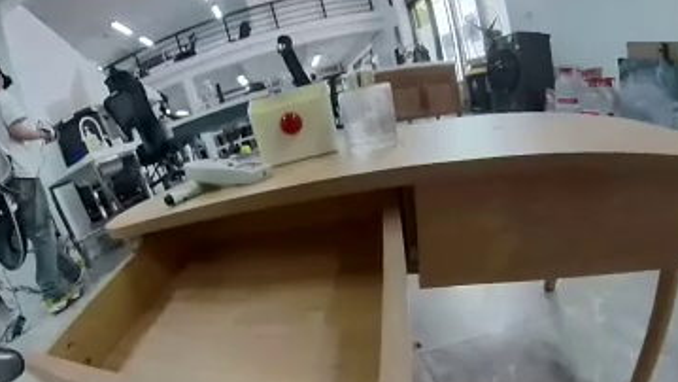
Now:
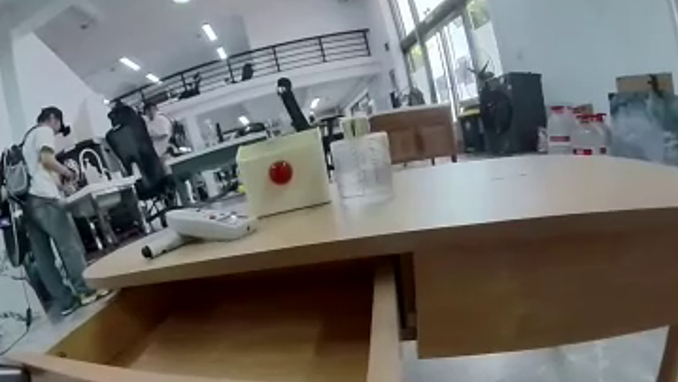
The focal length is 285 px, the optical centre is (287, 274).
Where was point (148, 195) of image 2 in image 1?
[149, 161]
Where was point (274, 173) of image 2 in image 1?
[285, 123]
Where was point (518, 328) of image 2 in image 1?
[511, 260]
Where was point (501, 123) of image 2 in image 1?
[508, 83]
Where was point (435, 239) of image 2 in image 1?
[435, 173]
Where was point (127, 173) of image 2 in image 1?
[128, 138]
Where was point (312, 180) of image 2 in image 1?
[321, 131]
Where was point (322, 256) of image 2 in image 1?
[334, 190]
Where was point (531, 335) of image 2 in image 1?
[524, 268]
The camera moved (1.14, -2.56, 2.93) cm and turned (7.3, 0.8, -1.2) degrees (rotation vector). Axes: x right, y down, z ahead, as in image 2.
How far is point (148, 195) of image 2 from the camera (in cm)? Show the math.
Match in image 1: (149, 161)
Lens distortion: too large to triangulate
Estimated depth ~ 237.4 cm
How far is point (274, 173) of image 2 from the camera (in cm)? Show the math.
Match in image 1: (285, 123)
Lens distortion: too large to triangulate
Estimated depth ~ 35.1 cm
